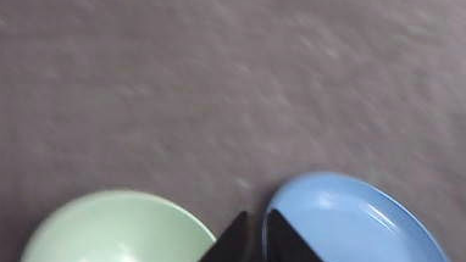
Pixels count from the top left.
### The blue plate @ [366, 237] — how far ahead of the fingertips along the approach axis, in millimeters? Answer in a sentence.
Looking down the gripper's axis, the fingertips are behind the blue plate @ [366, 237] by 350 mm.

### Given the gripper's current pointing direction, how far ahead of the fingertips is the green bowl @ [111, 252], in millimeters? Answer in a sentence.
Along the tool axis, the green bowl @ [111, 252] sits beyond the tool tip by 226 mm.

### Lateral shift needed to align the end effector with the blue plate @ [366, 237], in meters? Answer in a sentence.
The lateral move that lines the hand up with the blue plate @ [366, 237] is 0.102 m to the right.

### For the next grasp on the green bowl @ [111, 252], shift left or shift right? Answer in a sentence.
The green bowl @ [111, 252] is positioned to the gripper's left.

